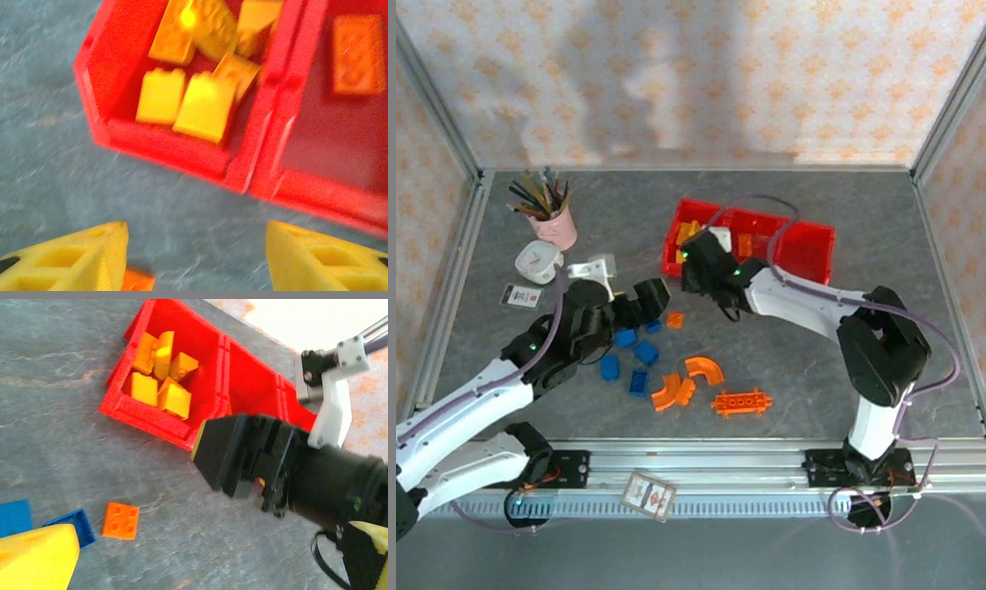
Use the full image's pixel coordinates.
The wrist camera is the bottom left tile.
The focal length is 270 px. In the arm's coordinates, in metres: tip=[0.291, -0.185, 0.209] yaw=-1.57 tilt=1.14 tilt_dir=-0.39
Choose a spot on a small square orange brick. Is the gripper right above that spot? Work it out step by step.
Small square orange brick: pixel (120, 520)
Spot straight below the gripper: (60, 573)
Offset right in the image ~ 0.041 m
Offset up in the image ~ 0.047 m
Image right, in the arm's axes = (cos(yaw), sin(yaw)) = (cos(-1.57), sin(-1.57)) = (0.001, -1.000)
Image up, in the arm's axes = (-sin(yaw), cos(yaw)) = (1.000, 0.001)
Move = offset right * image right + offset up * image up = 0.041 * (0.001, -1.000) + 0.047 * (1.000, 0.001) = (0.047, -0.041) m
New position = tip + move = (0.291, -0.185) + (0.047, -0.041) = (0.338, -0.226) m
Length of the move = sqrt(0.047**2 + (-0.041)**2) = 0.062 m
Lined up (within 0.02 m)? 0.062 >= 0.02, so no
